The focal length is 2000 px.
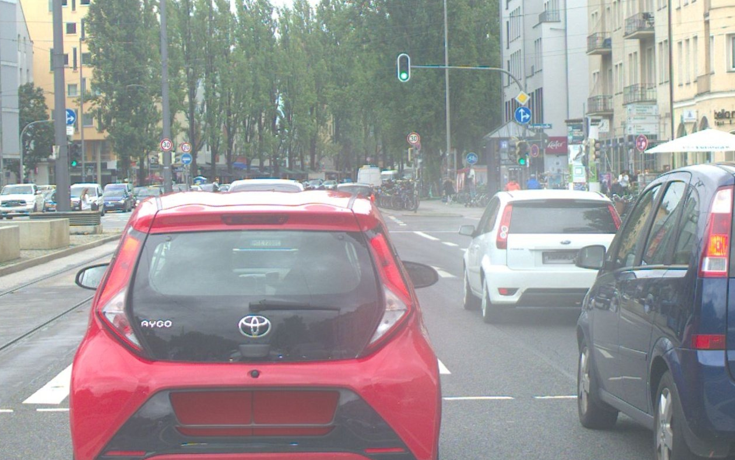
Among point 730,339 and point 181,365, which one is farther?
point 730,339

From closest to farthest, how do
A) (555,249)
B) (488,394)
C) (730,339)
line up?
(730,339) < (488,394) < (555,249)

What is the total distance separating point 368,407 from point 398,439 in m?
0.19

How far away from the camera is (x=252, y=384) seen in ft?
26.7

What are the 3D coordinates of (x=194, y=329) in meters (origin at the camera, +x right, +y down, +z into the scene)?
(-0.70, 0.40, 8.13)

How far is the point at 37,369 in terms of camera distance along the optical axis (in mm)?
16172

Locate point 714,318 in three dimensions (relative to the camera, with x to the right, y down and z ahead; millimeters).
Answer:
(1582, 399, 9176)

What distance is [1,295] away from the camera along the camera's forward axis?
27766 mm

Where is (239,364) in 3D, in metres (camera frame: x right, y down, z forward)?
(-0.52, 0.54, 8.12)

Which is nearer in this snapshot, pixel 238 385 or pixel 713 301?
pixel 238 385

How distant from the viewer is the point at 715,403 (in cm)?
902

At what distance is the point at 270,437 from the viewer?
818 cm

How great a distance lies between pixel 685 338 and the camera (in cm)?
905

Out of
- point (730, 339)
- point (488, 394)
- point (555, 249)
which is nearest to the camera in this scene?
point (730, 339)

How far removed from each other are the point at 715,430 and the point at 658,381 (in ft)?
3.65

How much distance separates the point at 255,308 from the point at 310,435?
562mm

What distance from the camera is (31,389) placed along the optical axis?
14.6 metres

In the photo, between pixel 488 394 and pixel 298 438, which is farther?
pixel 488 394

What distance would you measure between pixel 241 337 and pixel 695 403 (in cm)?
224

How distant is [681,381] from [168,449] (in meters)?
2.69

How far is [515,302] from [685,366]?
1200 centimetres

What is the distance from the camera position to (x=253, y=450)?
8.12 metres

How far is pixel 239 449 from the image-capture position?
319 inches
